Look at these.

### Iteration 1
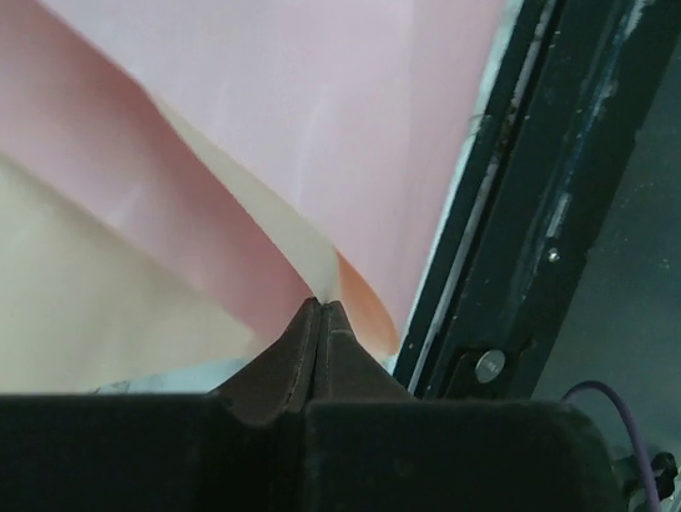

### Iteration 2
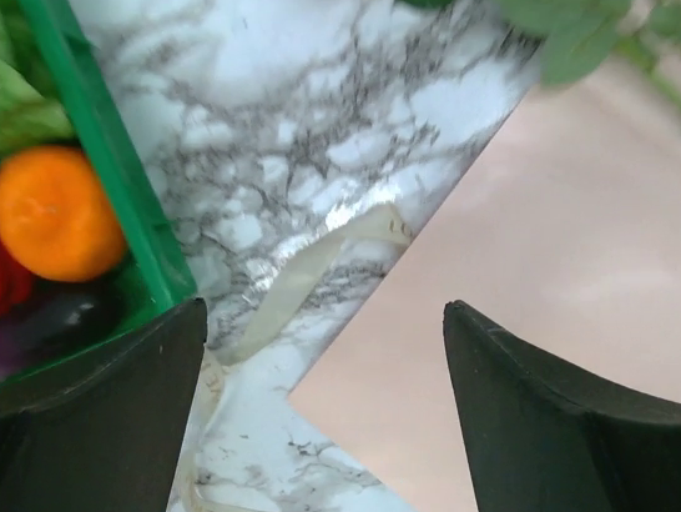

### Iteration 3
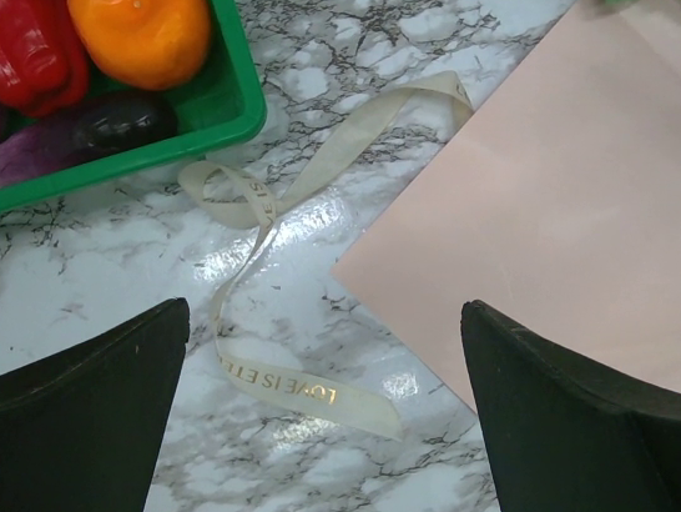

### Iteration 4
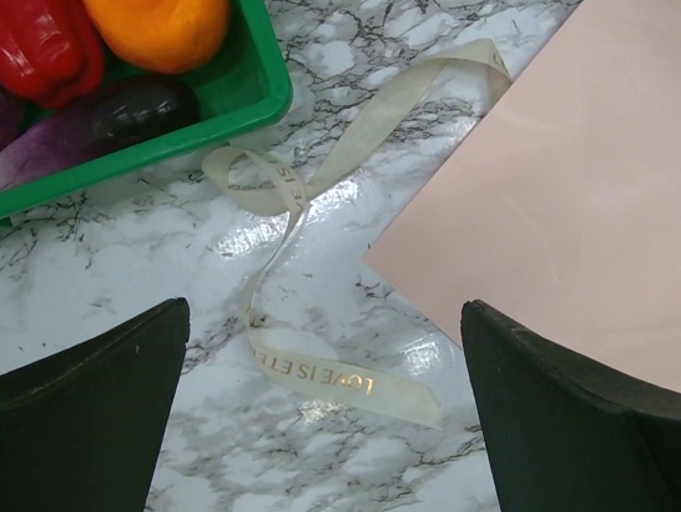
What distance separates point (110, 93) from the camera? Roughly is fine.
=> Approximately 27cm.
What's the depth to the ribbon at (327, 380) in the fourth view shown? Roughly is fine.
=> I'd estimate 32cm.
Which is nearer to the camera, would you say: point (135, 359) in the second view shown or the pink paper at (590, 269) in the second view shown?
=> Should be point (135, 359) in the second view shown.
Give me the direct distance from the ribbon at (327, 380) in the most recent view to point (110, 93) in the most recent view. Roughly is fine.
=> Roughly 21cm in a straight line.
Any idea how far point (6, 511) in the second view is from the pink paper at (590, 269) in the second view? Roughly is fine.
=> It's about 30cm.
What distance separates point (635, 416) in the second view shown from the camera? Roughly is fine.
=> It's roughly 6cm from the lens.
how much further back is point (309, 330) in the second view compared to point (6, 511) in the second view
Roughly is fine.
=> Close to 25cm.
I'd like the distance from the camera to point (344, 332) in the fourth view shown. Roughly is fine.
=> Close to 32cm.
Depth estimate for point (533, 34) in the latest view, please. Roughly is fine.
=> About 31cm.
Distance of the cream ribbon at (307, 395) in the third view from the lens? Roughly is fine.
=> About 32cm.
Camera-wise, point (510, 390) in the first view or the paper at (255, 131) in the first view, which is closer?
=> It's the paper at (255, 131) in the first view.
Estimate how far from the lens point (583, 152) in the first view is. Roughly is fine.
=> 36cm or so.
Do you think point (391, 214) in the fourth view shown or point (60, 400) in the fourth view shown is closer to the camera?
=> Going with point (60, 400) in the fourth view shown.
